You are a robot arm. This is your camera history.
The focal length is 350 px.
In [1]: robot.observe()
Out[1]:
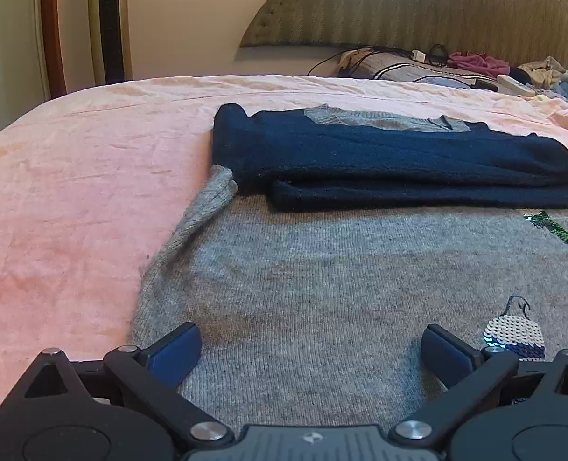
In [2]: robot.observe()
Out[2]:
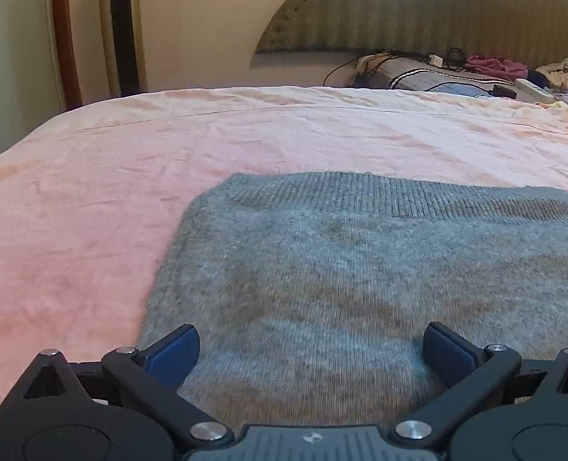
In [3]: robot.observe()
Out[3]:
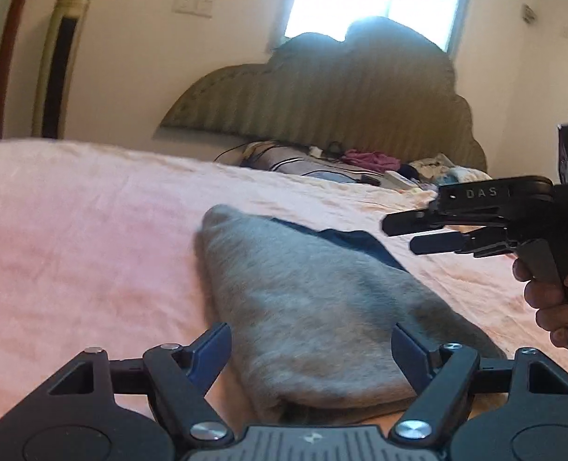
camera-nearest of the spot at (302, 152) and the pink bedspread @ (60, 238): The pink bedspread @ (60, 238)
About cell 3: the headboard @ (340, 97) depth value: 1521 mm
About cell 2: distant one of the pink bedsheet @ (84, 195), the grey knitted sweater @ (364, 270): The pink bedsheet
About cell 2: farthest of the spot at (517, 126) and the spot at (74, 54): The spot at (74, 54)
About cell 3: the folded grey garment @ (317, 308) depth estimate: 234 mm
